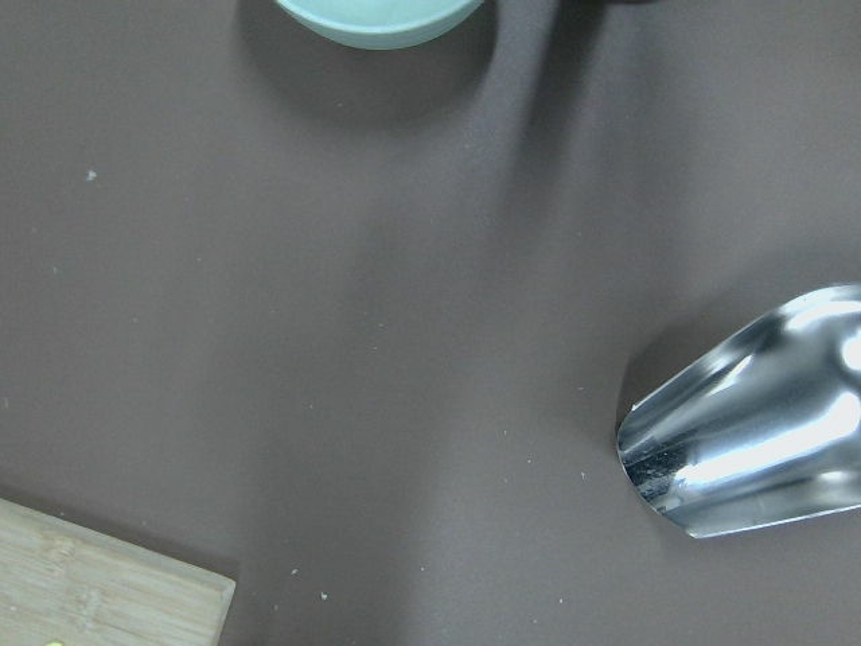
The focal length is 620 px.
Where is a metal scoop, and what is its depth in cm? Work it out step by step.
Location: (754, 431)
Opposite edges: (732, 335), (770, 525)
Apparent size = √((770 − 732)² + (525 − 335)²) = 194 px
Physical size ≈ 8.9 cm
Distance from the camera = focal length × physical size ÷ apparent size = 620 × 8.9 ÷ 194 = 28.4 cm
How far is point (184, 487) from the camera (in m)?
0.315
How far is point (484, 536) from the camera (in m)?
0.308
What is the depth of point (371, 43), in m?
0.285
